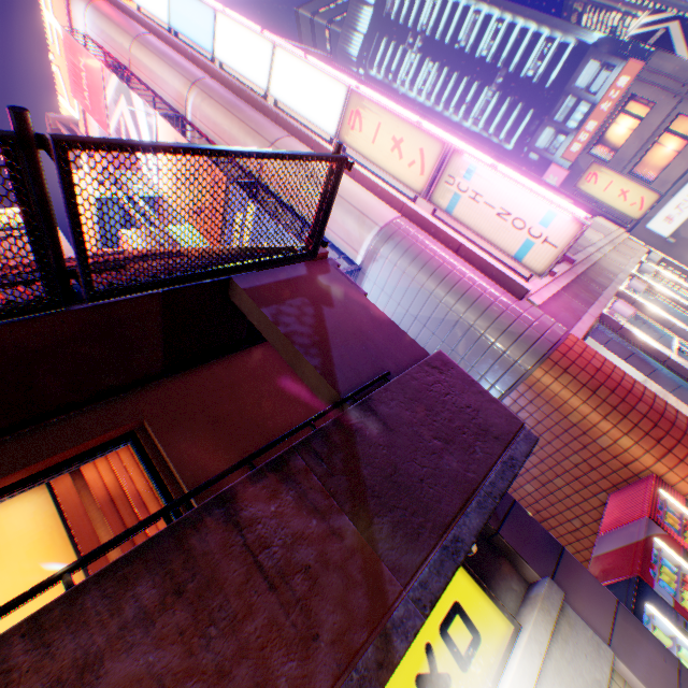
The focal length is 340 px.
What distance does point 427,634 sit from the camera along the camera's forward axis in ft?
8.54

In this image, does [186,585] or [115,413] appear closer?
[186,585]

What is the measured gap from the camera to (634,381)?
21.1ft

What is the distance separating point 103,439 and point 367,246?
22.1 ft

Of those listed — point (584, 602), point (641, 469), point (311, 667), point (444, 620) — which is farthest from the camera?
point (641, 469)

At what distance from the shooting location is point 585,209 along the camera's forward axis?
1730cm

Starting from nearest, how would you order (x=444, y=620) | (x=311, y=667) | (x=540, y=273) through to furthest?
(x=311, y=667) < (x=444, y=620) < (x=540, y=273)

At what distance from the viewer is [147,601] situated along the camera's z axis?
1548 millimetres

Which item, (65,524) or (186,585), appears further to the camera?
(65,524)

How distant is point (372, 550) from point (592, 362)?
251 inches

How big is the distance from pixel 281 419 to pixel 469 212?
688cm

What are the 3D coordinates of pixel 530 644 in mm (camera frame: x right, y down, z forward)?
(1460, 2352, 2693)

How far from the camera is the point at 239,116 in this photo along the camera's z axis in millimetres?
10547

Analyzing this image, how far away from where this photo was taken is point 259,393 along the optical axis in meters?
4.11

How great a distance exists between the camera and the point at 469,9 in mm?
49406

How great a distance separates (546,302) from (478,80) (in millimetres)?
60122

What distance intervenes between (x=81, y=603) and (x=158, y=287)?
7.31ft

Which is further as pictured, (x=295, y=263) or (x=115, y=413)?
(x=295, y=263)

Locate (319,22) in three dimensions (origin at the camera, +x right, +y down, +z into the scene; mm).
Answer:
(-5128, -68265, 72938)

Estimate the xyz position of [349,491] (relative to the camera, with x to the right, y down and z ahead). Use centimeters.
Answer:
(4, 95, 221)

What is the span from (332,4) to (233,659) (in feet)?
347

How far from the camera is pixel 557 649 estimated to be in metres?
2.80

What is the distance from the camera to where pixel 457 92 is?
53.8 meters
